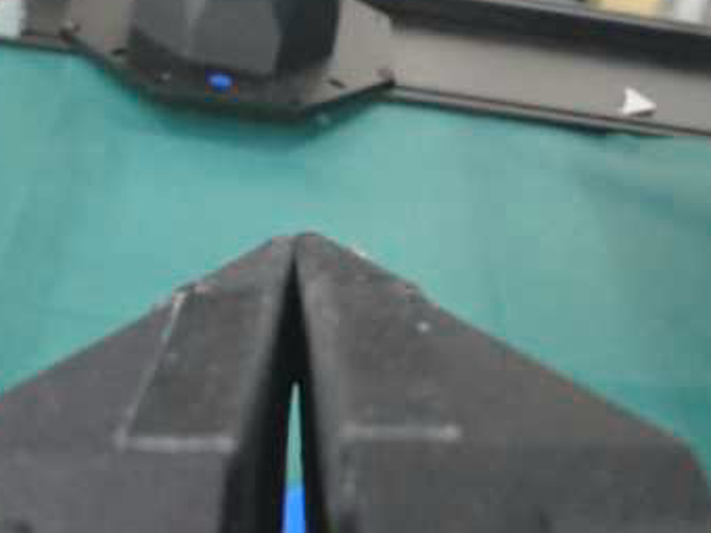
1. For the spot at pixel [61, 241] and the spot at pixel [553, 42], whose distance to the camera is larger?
spot at pixel [553, 42]
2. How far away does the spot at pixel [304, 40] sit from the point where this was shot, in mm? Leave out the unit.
768
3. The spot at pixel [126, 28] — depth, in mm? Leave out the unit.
797
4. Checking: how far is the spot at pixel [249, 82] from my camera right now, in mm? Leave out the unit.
762
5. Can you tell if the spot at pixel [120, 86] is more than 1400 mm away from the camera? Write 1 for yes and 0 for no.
0
